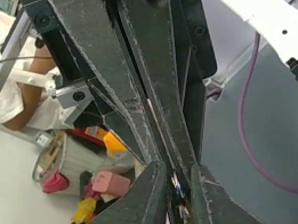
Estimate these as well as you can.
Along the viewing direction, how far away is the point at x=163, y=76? Around 0.160 metres.
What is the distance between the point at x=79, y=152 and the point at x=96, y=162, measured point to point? 0.138 metres
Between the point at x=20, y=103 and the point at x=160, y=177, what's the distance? Somewhere around 1.510 metres.
